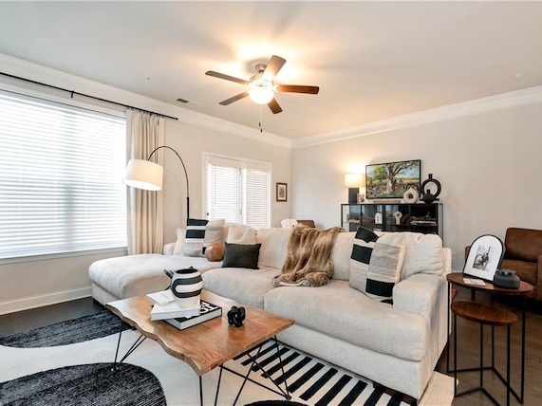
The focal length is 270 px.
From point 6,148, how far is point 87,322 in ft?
7.13

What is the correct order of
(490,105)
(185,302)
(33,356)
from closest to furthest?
(185,302)
(33,356)
(490,105)

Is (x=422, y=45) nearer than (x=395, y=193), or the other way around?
(x=422, y=45)

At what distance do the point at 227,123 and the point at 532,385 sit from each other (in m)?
5.08

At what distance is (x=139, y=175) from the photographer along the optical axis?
132 inches

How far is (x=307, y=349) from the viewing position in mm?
2029

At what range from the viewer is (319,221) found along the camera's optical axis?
616 cm

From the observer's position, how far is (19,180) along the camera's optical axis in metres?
3.18

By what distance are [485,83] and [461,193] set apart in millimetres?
1642

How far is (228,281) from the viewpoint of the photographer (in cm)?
268

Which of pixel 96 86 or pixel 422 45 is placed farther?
pixel 96 86

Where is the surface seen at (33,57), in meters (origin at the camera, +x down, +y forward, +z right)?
(-1.60, 3.03, -2.61)

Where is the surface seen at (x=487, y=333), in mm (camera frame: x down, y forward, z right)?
(1225, 2546, 2031)

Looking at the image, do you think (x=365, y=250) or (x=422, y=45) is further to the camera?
(x=422, y=45)

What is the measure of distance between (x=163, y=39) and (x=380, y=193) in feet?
13.9

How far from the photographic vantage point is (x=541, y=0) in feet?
6.93

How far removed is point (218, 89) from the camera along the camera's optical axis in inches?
150

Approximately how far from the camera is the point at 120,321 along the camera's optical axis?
2.78m

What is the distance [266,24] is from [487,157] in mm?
3850

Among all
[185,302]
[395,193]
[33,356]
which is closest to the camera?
[185,302]

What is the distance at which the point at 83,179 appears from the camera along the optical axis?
3.63 m

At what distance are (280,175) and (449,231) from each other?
354cm

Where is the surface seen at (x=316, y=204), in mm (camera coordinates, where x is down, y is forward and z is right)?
(32, 6206, 1039)
